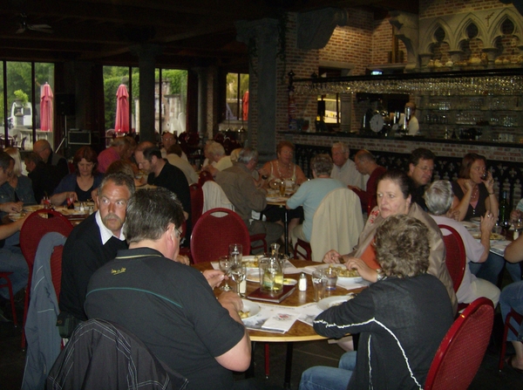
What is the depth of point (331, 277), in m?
2.52
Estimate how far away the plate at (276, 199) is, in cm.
488.4
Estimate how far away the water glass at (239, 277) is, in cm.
240.2
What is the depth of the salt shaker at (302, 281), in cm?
251.5
